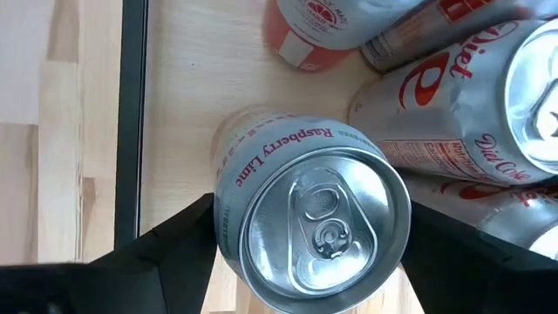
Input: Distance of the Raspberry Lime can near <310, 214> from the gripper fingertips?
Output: 1.1 in.
